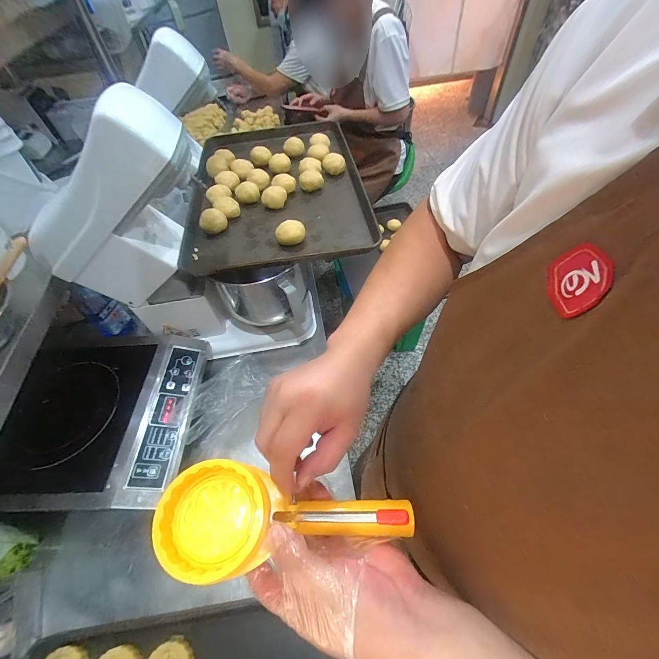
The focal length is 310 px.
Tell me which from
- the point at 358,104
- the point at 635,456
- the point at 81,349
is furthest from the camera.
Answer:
the point at 358,104

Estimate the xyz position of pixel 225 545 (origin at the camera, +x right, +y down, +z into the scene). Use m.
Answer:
(-0.080, 0.166, 0.241)

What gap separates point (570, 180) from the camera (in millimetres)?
195

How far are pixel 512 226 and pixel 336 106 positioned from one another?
1.41 meters

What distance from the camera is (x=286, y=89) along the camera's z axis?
6.782ft

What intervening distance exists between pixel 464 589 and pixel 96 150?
0.68 metres

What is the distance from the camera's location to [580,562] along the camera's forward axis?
0.563 ft

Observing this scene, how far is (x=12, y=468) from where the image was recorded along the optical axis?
21.98 inches

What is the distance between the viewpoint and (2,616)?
518mm

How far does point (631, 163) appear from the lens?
0.17 m

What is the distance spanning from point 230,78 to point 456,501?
268.8 cm

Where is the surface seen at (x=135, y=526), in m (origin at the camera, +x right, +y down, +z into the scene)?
(-0.362, 0.368, 0.584)

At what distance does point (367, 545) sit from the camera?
0.27 m

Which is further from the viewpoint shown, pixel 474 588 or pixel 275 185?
pixel 275 185

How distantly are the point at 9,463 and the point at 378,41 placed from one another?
1531 millimetres

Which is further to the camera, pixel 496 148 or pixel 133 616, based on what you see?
pixel 133 616

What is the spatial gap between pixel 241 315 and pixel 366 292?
1.324 ft

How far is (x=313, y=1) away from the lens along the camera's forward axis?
1.53 meters

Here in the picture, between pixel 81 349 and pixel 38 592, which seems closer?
pixel 38 592

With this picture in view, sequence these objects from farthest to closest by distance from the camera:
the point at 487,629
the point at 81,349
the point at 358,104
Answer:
the point at 358,104, the point at 81,349, the point at 487,629

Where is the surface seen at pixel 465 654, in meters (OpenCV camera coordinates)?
(0.092, 0.219, 0.211)

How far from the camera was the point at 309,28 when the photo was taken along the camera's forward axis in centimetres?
159.8

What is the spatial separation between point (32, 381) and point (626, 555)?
90.5cm
